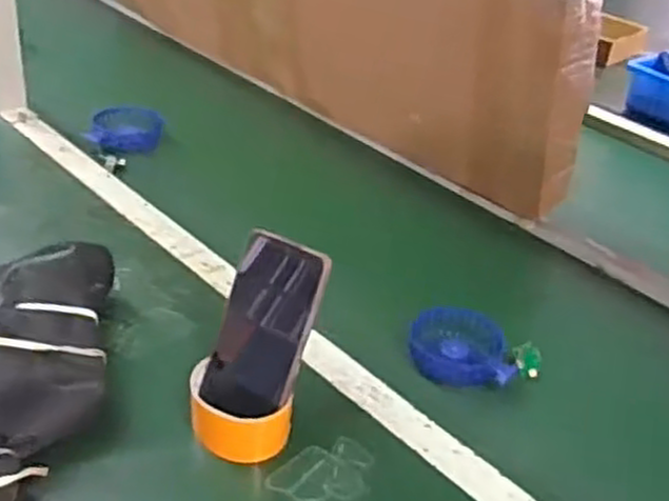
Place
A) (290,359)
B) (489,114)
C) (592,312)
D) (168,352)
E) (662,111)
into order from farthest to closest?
(662,111), (592,312), (489,114), (168,352), (290,359)

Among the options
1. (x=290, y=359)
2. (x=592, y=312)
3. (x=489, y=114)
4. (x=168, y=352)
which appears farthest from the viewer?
(x=592, y=312)

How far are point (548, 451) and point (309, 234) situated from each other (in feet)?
1.724

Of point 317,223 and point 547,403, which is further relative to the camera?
point 317,223

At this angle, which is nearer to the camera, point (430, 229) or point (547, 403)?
point (547, 403)

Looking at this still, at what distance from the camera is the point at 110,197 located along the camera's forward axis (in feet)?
2.990

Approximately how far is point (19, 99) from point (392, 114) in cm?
50.0

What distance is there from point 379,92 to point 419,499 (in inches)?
24.04

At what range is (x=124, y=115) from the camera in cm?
106.8

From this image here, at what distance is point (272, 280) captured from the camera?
2.094 ft

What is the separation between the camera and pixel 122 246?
0.873 m

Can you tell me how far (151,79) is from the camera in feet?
4.488

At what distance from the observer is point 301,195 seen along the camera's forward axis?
1385mm

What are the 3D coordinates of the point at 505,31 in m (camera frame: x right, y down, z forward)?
(0.183, -0.235, 0.856)

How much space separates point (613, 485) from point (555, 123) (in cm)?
52.3

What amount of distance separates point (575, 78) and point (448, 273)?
19.47 inches

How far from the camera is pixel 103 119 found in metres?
1.064

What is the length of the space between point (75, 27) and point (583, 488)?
3.549 feet

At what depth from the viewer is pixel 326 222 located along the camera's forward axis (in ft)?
4.507

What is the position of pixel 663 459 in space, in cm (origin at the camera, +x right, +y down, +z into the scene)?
(42.6, 27.1, 103.6)

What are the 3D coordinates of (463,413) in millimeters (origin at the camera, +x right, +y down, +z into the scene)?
(198, 251, 1235)

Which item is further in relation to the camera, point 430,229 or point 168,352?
point 430,229

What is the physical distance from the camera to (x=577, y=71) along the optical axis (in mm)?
834
